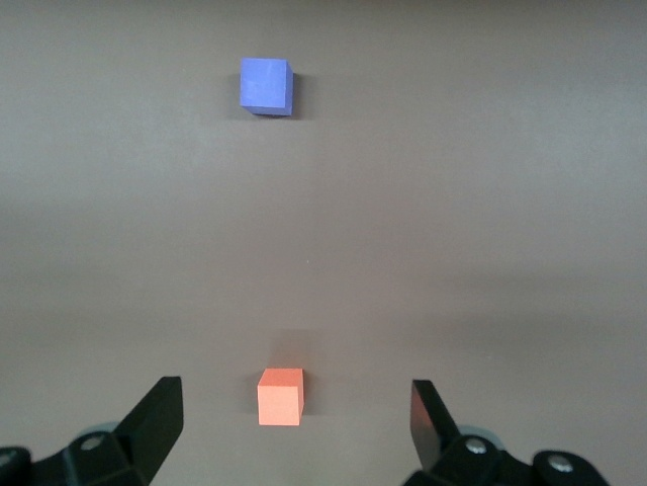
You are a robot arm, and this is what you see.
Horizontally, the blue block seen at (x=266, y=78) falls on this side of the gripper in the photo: left
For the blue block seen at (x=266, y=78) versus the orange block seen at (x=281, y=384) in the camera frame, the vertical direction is up.
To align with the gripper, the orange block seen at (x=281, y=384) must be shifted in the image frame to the right.
